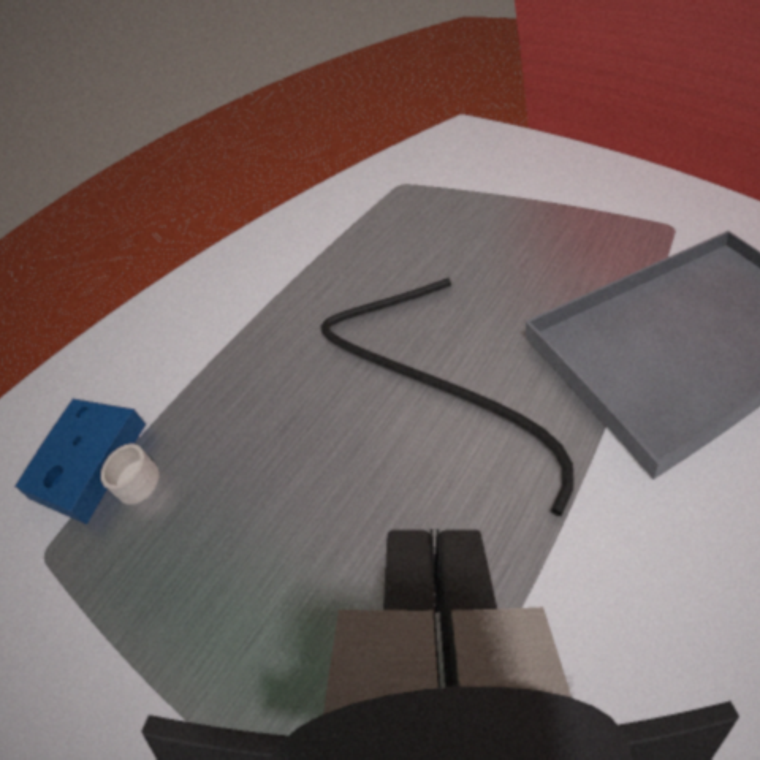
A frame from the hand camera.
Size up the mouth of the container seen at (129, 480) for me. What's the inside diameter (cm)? 3.0 centimetres.
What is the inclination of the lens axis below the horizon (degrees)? 45°.
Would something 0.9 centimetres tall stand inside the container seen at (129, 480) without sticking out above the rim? Yes.
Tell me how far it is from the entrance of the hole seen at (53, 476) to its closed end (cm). 0.9 centimetres.
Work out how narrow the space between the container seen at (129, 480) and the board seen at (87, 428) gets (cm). 0.8 centimetres.
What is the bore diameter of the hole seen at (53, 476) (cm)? 2.0 centimetres.
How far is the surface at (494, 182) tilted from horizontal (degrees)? 0°.
